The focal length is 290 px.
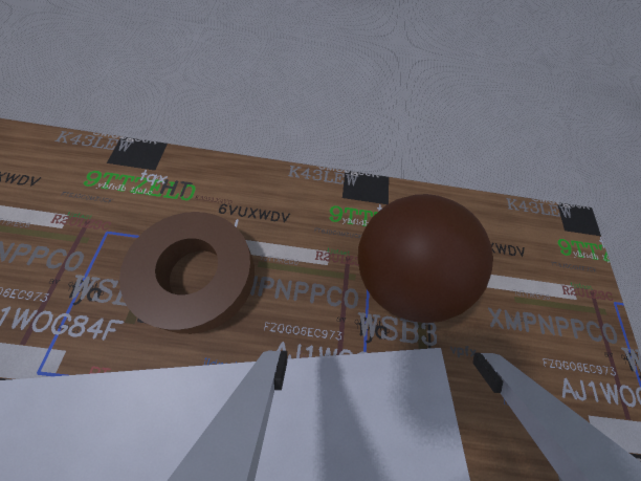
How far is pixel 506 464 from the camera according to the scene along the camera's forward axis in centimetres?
14.6

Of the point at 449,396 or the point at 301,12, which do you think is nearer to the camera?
the point at 449,396

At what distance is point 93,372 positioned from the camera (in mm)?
150

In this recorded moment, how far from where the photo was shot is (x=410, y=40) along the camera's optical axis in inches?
72.64

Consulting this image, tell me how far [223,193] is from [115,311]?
0.093m

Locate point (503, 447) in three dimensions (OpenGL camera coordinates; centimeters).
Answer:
(9.5, -10.7, -14.9)

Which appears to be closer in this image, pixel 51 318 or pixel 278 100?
pixel 51 318

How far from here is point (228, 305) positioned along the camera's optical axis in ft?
0.491

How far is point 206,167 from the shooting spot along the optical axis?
206mm

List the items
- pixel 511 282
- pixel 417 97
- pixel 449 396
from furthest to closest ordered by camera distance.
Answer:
pixel 417 97
pixel 511 282
pixel 449 396

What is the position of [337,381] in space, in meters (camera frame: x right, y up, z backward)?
(0.009, -0.075, -0.154)

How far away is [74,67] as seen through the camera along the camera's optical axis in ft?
4.986

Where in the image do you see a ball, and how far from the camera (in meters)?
[425, 258], 0.121 meters

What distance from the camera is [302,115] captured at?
59.15 inches

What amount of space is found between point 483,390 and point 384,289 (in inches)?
3.51

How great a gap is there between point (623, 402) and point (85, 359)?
29.5cm

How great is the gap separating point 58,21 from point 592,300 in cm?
256.5

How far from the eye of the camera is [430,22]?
1948 mm
